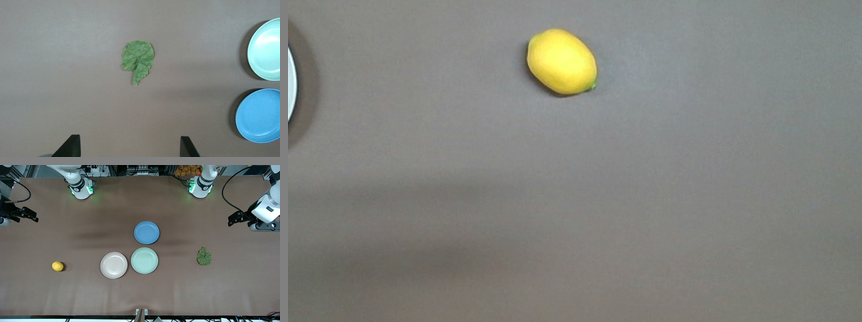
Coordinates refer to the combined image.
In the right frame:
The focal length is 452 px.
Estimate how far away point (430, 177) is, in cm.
58.0
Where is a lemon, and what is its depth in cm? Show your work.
Position in the image: (562, 61)
Endpoints: (534, 35), (589, 90)
Size in the image = sqrt((589 - 534)^2 + (90 - 35)^2) = 78 px
Actual size ≈ 9.1 cm
Depth = focal length * actual size / size in the image = 452 * 9.1 / 78 = 52.7 cm
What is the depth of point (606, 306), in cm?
60.5
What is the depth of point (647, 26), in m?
0.54
